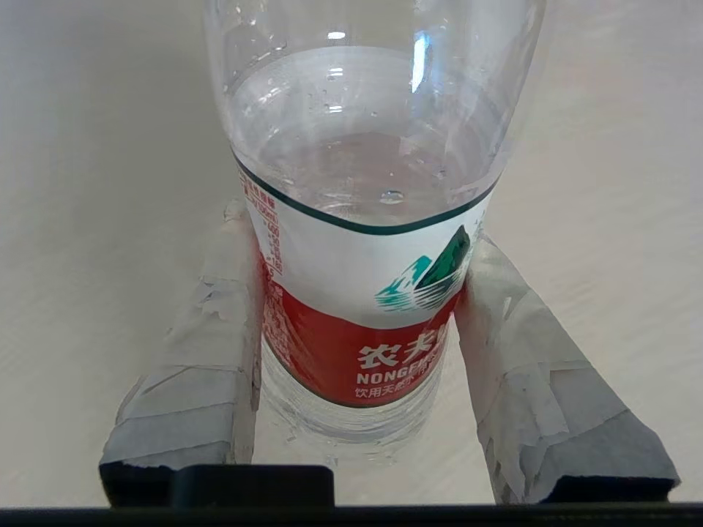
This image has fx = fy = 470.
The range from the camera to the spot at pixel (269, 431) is 206 mm.
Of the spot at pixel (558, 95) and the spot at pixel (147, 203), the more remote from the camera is the spot at pixel (558, 95).
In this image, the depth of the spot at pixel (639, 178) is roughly 315 mm.
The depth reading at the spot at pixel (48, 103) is 324 mm.
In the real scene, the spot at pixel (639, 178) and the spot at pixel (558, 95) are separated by 87 mm, point to point.
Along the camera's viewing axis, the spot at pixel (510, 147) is 304 mm out.
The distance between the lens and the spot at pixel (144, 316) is 238 mm.
